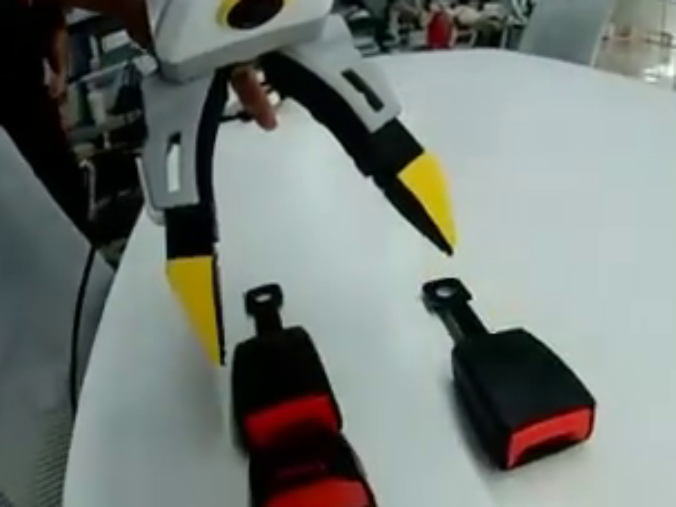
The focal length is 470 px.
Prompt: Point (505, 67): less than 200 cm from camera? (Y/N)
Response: Y

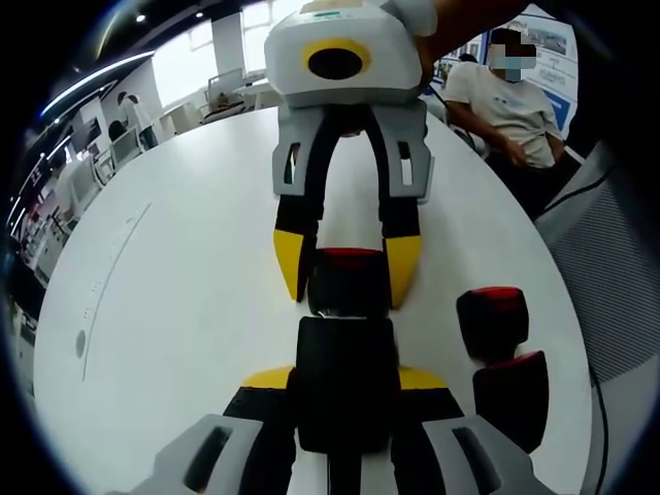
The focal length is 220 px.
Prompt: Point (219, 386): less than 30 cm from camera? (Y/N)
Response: Y

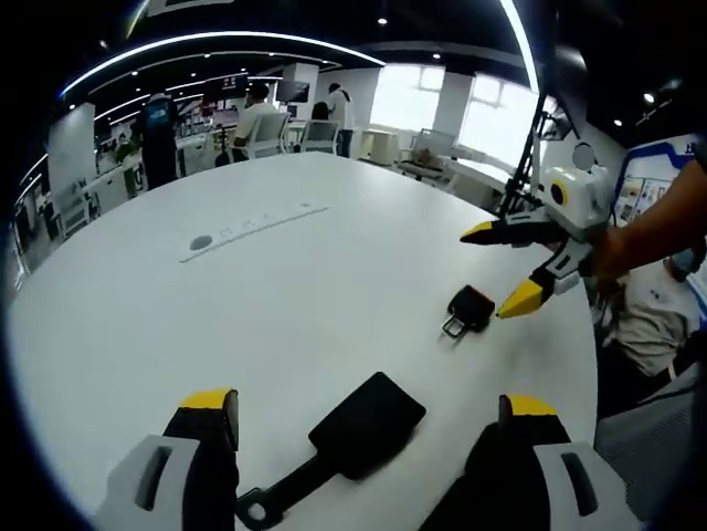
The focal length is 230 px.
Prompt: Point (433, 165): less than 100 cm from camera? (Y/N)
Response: N

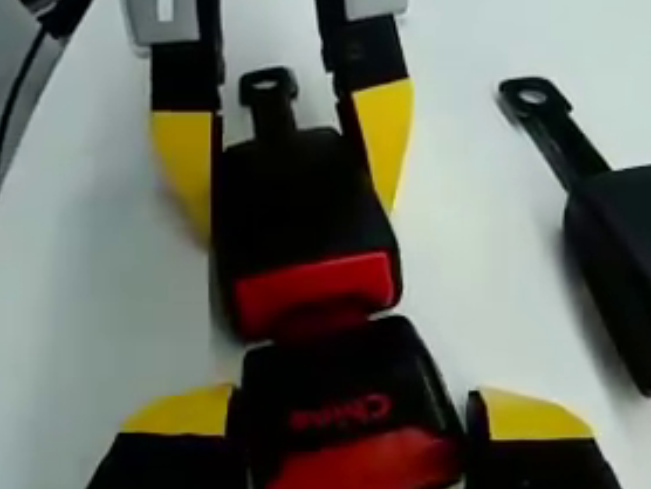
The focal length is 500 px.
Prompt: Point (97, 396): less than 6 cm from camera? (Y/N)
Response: N

